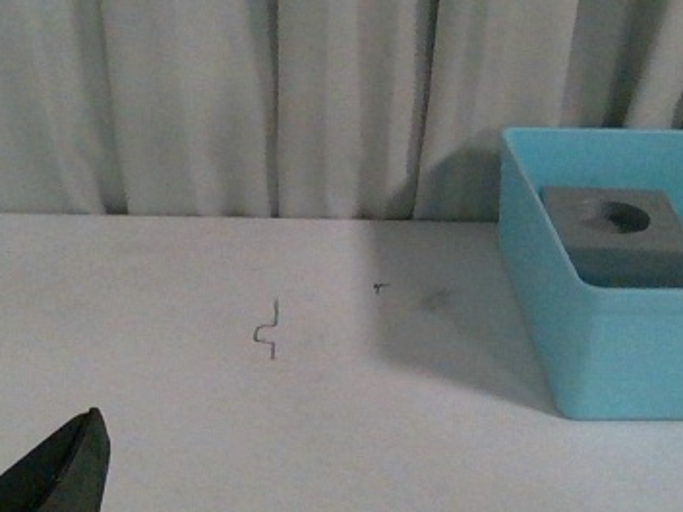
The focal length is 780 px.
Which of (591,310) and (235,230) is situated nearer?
(591,310)

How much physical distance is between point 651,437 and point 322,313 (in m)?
0.236

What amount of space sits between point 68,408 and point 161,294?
0.128m

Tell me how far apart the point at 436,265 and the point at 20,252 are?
0.341m

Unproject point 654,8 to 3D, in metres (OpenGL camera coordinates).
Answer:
(0.238, 0.188, -0.586)

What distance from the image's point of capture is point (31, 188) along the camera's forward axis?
0.668 metres

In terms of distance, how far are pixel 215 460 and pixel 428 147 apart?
32.1 centimetres

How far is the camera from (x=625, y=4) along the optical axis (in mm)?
595

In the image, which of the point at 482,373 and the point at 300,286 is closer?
the point at 482,373

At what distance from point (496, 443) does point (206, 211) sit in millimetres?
345

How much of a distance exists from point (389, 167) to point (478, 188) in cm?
7.9

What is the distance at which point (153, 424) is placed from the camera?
0.470 m

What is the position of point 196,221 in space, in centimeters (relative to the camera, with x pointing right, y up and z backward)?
(-12.8, 3.0, -68.0)

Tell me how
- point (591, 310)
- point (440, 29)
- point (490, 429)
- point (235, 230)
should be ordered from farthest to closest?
point (235, 230) > point (440, 29) > point (490, 429) > point (591, 310)

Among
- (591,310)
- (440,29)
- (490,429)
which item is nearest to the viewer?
(591,310)

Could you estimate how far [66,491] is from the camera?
0.086 m

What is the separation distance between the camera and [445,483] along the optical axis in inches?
17.08

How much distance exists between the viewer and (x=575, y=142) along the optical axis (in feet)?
2.025

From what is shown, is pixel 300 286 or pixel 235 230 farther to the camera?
pixel 235 230

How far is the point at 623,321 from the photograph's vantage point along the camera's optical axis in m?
0.427

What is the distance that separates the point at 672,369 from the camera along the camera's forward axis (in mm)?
451

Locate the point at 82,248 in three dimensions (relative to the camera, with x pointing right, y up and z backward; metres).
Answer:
(-0.215, 0.006, -0.637)

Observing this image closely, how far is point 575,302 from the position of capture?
17.18 inches
